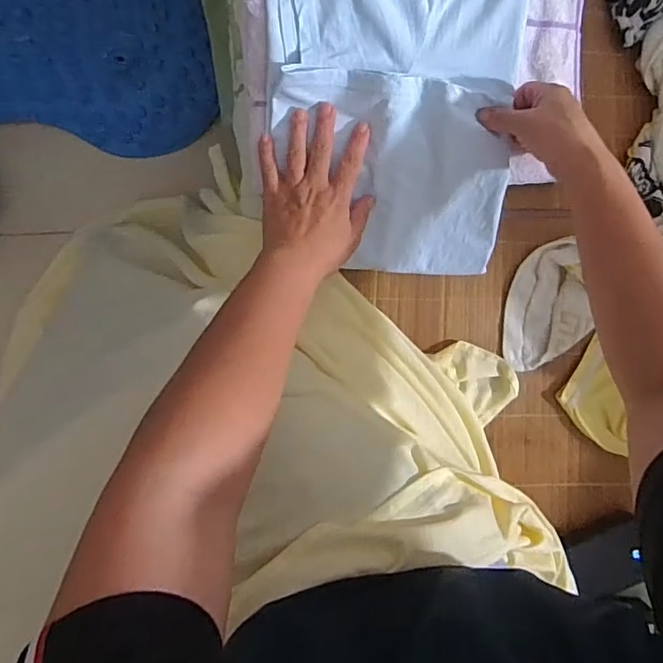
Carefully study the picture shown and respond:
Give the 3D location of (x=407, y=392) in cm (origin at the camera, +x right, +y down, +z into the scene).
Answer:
(8.0, 5.9, 54.6)

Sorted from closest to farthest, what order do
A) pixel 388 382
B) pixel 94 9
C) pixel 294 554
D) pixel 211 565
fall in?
pixel 211 565, pixel 294 554, pixel 388 382, pixel 94 9

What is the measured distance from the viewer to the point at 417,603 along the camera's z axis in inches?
14.27

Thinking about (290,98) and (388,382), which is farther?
(388,382)

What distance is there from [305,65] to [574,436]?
497 millimetres

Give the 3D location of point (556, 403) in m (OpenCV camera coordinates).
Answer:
(0.262, 0.082, 0.600)

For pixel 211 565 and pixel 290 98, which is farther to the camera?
pixel 290 98

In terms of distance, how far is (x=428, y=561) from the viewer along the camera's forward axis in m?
0.434

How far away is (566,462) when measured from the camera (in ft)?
1.993

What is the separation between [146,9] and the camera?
76.1 centimetres

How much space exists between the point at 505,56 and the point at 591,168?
16.4 centimetres

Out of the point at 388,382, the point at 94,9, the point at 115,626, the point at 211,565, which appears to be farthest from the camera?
the point at 94,9

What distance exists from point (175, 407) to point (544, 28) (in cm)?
48.6

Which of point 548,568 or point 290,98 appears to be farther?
point 548,568

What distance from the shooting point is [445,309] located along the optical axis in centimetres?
58.4

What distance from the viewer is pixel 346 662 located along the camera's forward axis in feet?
1.007

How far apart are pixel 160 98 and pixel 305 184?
570 mm

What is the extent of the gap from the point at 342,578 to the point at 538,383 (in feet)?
1.020

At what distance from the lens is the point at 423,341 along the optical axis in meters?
0.583

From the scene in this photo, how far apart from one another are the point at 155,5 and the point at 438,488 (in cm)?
76.7

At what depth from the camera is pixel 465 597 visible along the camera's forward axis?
1.165 ft

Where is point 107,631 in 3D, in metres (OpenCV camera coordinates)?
(-0.090, 0.121, 0.251)

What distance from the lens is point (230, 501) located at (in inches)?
12.95
